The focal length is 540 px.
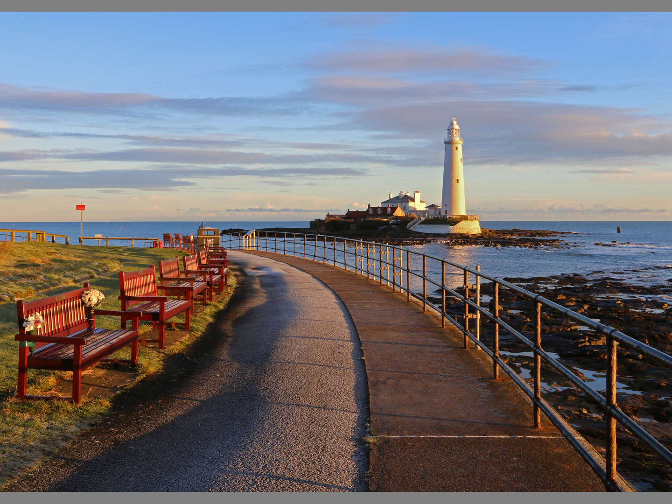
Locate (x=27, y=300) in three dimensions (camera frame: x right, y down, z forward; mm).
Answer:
(-5486, 870, 9516)

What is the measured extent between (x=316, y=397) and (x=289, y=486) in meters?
1.75

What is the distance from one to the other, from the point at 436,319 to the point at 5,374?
6.19 metres

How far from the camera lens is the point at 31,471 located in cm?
365

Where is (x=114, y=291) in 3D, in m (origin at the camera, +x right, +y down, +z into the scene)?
(-4.83, 0.87, 11.70)

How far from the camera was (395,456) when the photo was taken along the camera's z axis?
3.85 meters

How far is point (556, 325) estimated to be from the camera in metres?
15.9

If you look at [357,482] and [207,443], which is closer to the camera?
[357,482]

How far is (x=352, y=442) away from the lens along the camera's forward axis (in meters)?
4.15

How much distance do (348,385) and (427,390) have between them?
822mm

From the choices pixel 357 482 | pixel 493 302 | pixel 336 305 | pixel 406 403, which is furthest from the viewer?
pixel 336 305

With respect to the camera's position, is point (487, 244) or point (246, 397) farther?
point (487, 244)

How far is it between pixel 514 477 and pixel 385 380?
2.23 metres

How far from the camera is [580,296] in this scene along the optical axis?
80.2 feet

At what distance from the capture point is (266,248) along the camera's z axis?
1151 inches

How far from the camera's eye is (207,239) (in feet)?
82.6

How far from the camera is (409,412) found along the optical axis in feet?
15.4

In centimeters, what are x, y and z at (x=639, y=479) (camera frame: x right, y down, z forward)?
(325, 245, 583)

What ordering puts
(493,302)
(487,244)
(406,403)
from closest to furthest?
(406,403), (493,302), (487,244)

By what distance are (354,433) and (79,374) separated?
2.54 m

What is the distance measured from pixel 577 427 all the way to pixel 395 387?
3.27 metres

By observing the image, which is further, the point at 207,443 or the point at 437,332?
the point at 437,332

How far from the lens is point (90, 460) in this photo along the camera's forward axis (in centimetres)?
384
